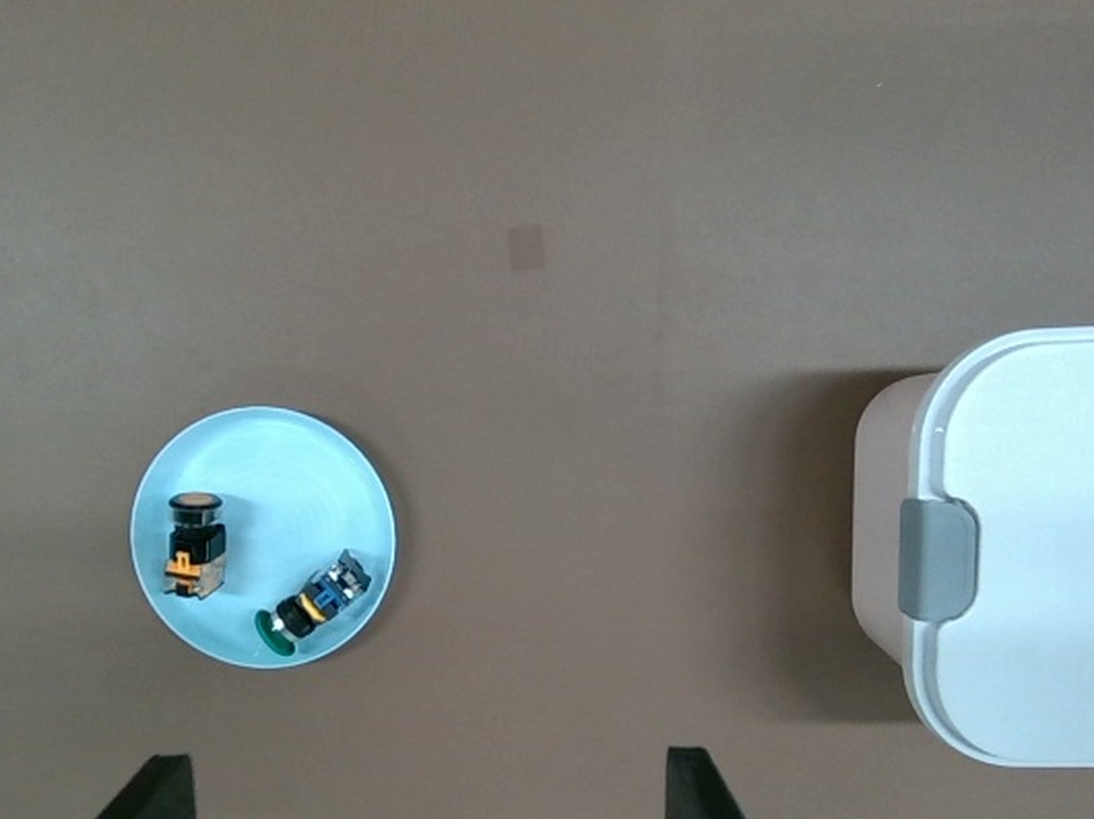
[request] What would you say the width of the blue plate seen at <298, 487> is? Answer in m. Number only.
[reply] 0.186
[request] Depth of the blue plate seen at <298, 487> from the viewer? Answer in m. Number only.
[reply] 0.566
